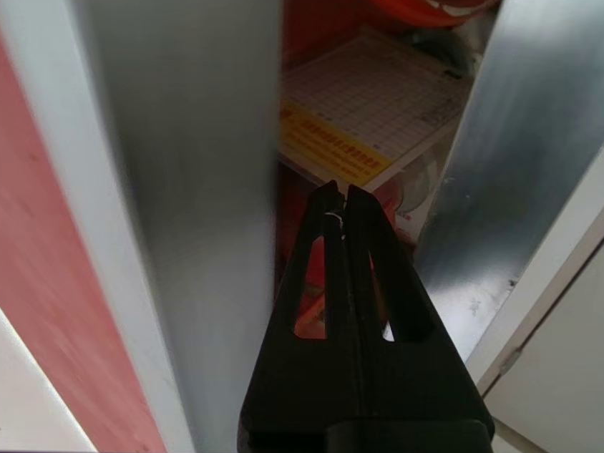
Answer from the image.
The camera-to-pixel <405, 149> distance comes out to 32 cm.
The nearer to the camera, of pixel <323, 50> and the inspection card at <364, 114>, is the inspection card at <364, 114>.
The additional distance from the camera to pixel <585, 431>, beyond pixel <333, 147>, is 71 cm.
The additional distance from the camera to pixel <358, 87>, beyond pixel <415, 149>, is 5 cm.
